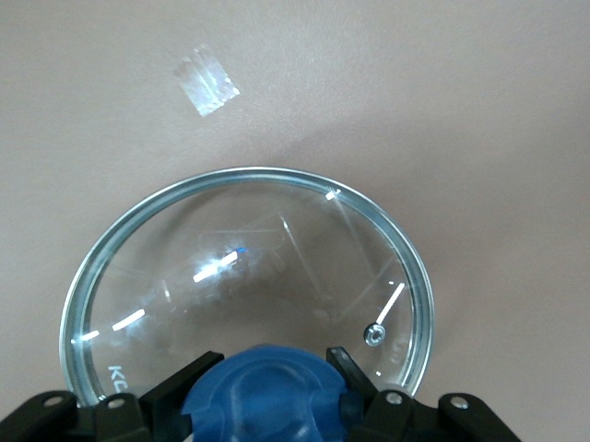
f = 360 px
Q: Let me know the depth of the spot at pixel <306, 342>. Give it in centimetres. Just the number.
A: 20.3
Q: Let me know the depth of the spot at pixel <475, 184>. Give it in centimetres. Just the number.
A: 21.4
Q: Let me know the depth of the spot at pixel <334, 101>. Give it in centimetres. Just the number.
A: 19.7
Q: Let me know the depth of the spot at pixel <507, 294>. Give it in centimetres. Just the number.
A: 23.2
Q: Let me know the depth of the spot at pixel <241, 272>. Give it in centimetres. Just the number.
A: 19.1
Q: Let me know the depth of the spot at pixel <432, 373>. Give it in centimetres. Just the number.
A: 23.8
